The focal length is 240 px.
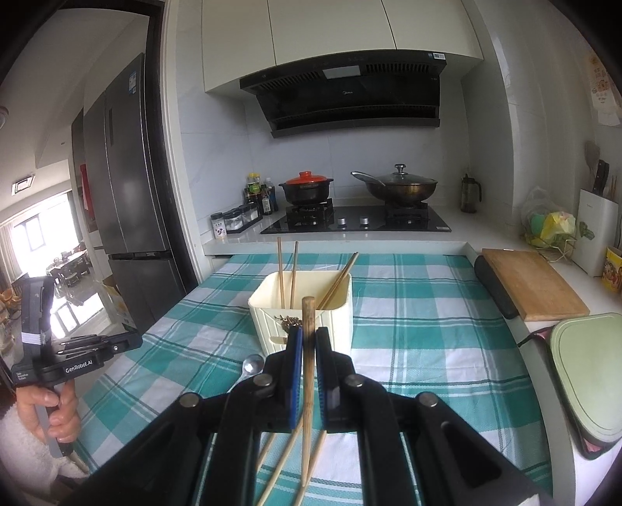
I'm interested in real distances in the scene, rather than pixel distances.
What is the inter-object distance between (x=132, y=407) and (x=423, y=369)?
21.16 inches

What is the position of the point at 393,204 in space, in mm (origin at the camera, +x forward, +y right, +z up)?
(924, 361, 268)

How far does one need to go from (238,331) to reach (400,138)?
3.838ft

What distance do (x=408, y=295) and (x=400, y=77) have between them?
3.119 feet

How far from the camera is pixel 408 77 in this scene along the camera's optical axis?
0.73 meters

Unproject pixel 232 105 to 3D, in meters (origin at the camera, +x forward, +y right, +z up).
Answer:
(1.058, -0.416, 0.915)

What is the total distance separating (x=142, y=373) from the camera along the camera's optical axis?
0.39 meters

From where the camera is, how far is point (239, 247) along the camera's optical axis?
91.9 centimetres

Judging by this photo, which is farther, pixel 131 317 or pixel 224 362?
pixel 131 317

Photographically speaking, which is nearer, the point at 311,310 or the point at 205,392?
the point at 311,310

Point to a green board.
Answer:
(590, 362)

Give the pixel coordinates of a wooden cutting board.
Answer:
(533,282)

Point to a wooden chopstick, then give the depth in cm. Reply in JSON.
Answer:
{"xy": [309, 351], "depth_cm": 11.6}

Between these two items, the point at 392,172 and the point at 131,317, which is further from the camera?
the point at 131,317

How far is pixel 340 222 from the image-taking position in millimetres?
901

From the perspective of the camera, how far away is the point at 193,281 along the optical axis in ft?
3.26

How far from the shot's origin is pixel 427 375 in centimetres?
33.2

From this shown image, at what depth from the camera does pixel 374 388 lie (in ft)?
0.24

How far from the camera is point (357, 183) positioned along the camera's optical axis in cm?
122.5

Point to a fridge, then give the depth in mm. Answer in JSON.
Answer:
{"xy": [129, 202], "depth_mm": 944}

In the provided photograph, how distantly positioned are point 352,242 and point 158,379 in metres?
0.68
